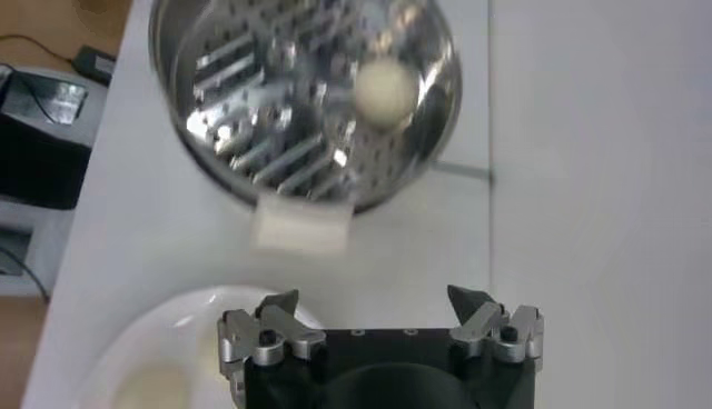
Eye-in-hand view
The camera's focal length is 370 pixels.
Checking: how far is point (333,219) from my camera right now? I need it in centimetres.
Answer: Approximately 33.3 centimetres.
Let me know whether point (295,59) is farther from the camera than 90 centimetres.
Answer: No
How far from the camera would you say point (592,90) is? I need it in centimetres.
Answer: Estimated at 44.9 centimetres.
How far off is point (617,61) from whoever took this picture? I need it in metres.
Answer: 0.420 metres from the camera.
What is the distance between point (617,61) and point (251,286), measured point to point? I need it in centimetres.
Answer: ~52.5 centimetres
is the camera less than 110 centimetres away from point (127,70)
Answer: Yes
